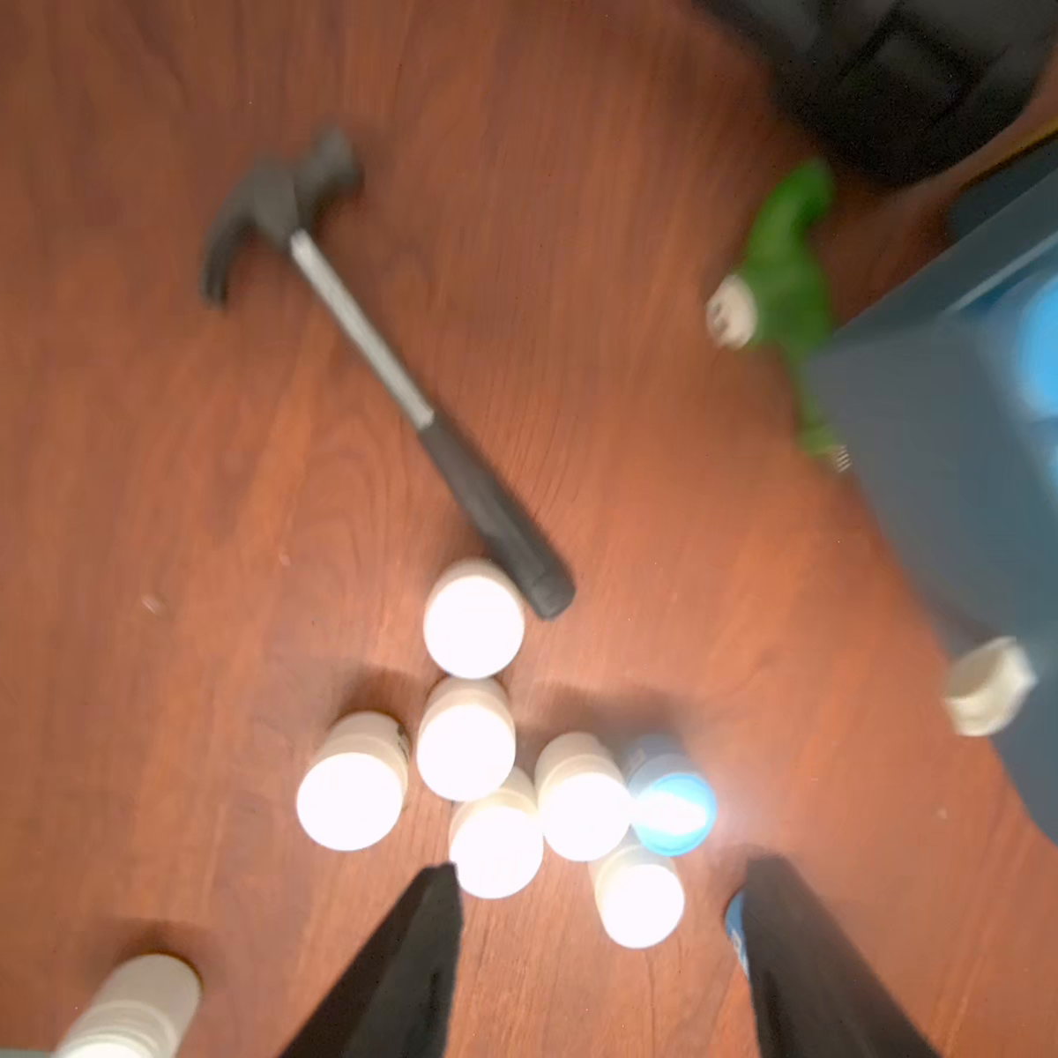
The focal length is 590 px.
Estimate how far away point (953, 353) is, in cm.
12.9
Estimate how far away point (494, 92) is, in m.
0.212
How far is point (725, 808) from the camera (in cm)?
27.0
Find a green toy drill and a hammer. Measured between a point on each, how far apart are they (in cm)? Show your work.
Green toy drill: pixel (771, 306), depth ≈ 21.9 cm
Hammer: pixel (277, 200), depth ≈ 19.0 cm
Difference across the image ≈ 16.7 cm
Depth difference = 21.9 − 19.0 = 2.9 cm
Distance = √(difference across the image² + depth difference²) = √(16.7² + 2.9²) = 16.9 cm
